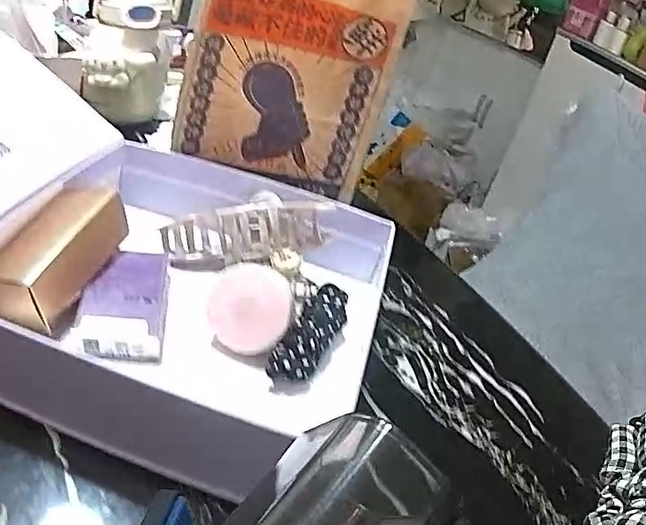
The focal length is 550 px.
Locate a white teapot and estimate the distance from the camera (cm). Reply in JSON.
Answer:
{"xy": [130, 49], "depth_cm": 50.7}

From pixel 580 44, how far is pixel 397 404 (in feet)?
5.516

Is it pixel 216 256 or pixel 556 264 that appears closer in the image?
pixel 216 256

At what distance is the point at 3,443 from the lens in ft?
0.723

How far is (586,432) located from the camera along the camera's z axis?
349mm

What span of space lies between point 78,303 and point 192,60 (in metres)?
0.191

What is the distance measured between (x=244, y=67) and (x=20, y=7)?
0.265m

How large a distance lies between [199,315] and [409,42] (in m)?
2.186

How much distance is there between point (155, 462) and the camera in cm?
23.3

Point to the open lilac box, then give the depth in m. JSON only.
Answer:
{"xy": [159, 401], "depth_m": 0.211}

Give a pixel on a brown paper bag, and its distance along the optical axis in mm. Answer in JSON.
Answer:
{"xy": [298, 65], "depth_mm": 388}

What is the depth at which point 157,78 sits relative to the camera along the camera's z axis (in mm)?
541

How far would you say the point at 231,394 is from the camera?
285mm

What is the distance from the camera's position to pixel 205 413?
0.686 feet

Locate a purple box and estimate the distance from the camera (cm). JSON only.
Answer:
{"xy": [122, 310], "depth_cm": 29.5}

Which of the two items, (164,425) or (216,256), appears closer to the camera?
(164,425)

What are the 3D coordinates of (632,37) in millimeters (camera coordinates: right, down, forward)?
(975, -764, 1433)

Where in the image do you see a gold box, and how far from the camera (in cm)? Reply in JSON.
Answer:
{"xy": [53, 264], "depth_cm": 27.0}

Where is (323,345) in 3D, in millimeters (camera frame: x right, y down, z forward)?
(1, 48, 313)

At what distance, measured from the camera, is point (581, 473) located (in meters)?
0.312

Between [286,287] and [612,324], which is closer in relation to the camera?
[286,287]

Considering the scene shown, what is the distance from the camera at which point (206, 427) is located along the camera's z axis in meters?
0.213
